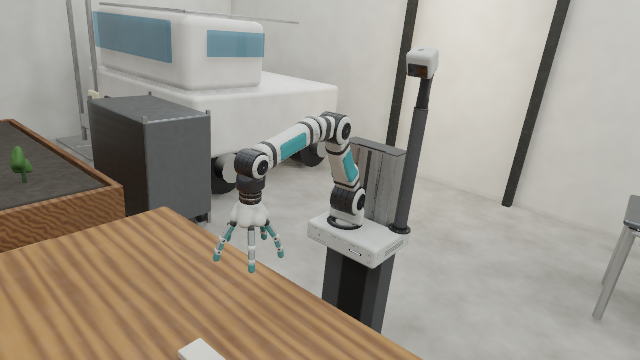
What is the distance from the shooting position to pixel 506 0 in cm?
410.5

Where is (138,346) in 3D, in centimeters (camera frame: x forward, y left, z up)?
(105.1, 47.3, -43.4)

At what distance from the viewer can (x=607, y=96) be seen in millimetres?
3754

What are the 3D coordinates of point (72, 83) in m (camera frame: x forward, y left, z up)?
(5.185, 3.178, 1.239)

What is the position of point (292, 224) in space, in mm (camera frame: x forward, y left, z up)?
(3603, 245, -397)

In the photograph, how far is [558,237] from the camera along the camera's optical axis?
3.856m

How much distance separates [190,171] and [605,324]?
10.257 ft

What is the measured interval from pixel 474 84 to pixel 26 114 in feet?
17.384

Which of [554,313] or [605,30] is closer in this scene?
[554,313]

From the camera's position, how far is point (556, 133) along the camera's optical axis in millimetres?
4085

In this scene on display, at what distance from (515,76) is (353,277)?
3409 mm

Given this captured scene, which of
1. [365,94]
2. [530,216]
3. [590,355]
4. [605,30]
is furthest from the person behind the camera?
[365,94]

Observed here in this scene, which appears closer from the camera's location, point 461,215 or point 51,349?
point 51,349

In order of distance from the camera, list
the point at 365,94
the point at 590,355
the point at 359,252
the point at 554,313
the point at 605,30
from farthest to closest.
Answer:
the point at 365,94, the point at 605,30, the point at 554,313, the point at 590,355, the point at 359,252

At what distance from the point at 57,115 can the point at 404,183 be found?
5.235m

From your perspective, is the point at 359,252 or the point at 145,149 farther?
the point at 145,149

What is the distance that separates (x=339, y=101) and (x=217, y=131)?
2.387 metres

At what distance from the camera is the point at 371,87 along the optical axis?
5.322 meters

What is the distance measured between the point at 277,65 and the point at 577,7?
398.0 cm

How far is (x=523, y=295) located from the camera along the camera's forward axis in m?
2.906

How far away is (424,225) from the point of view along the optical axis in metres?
3.832

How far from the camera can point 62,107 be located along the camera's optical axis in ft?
16.987

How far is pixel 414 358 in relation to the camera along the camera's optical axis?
1.101m
